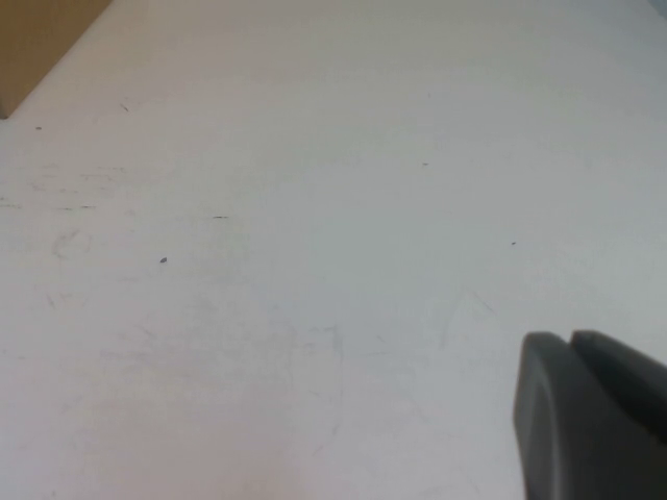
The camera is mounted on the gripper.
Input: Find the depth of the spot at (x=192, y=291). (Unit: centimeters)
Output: 33.0 centimeters.
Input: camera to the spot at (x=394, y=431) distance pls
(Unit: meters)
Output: The camera is 0.266 meters from the spot at (x=394, y=431).
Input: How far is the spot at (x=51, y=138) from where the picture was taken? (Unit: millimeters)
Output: That's 448 millimeters.
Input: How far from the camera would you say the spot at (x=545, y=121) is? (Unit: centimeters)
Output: 47.2 centimeters from the camera.
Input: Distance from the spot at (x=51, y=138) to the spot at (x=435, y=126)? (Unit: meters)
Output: Around 0.275 meters, point to point.
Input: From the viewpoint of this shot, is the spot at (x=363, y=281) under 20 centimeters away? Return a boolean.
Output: false
